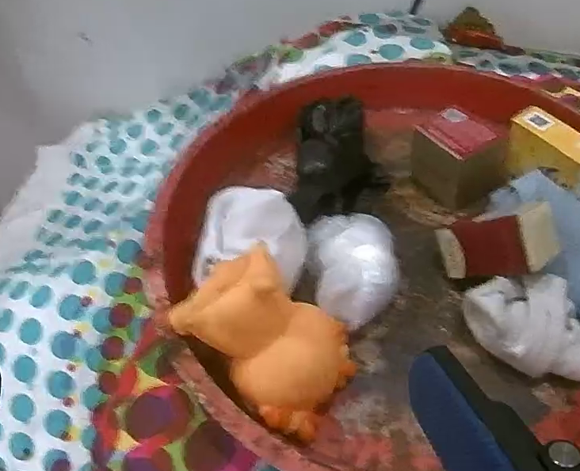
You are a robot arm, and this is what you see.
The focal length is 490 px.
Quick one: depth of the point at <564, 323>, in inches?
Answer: 8.1 in
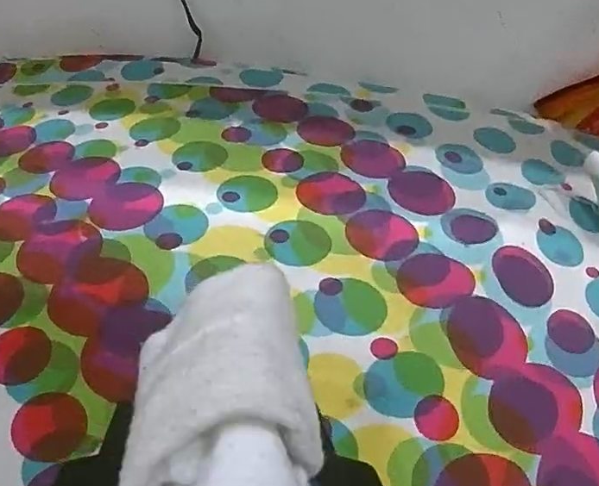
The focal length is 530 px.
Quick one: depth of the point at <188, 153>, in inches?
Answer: 9.2 in
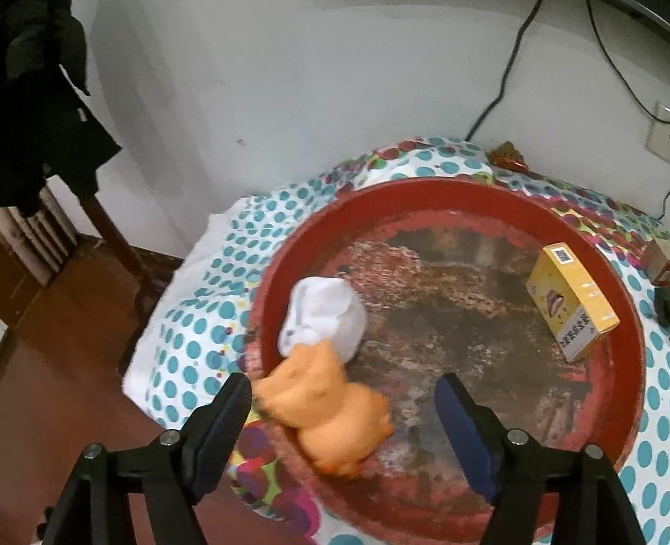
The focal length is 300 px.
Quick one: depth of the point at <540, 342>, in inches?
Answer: 7.7 in
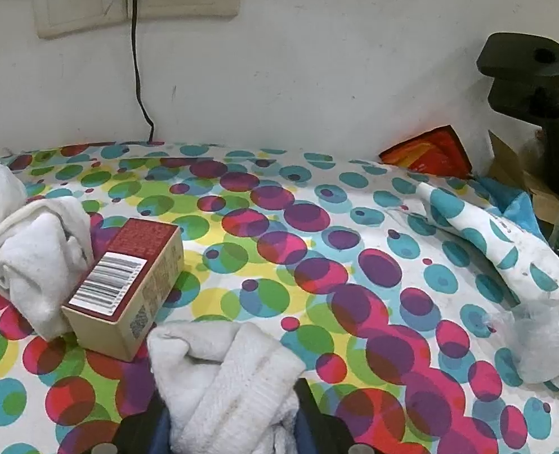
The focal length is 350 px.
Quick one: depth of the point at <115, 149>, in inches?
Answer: 10.8 in
